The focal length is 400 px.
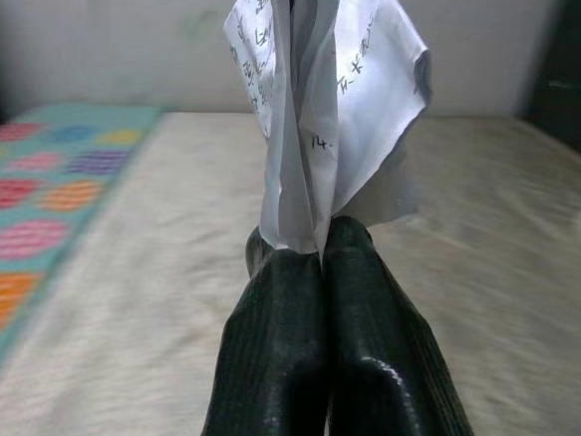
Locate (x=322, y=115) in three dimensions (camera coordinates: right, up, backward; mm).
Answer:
(7, 22, -87)

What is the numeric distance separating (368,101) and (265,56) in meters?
0.032

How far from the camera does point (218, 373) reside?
62 mm

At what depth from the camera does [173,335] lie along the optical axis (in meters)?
0.565

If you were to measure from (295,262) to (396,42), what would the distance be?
5.9cm

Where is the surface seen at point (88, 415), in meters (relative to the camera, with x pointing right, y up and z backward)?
(-0.235, -0.229, -0.462)

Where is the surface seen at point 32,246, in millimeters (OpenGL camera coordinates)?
(-466, -52, -713)

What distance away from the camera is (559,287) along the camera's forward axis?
69.5cm

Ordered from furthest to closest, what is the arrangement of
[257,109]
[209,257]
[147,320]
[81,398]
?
[209,257] > [147,320] > [81,398] > [257,109]

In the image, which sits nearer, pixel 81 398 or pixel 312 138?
pixel 312 138

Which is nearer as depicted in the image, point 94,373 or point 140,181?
point 94,373

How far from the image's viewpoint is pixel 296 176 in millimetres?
79

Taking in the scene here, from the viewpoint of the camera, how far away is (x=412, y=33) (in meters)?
0.093

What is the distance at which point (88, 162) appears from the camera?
39.00 inches

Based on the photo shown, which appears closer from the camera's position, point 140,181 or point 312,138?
point 312,138

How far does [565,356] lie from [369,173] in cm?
63.2

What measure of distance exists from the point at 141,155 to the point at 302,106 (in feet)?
3.425

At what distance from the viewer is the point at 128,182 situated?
3.037 ft

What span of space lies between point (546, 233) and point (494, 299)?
10.89 inches

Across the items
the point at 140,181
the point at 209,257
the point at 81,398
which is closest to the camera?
the point at 81,398

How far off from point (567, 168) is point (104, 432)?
1200mm

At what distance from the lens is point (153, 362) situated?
526 mm

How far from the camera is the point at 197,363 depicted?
0.527 m
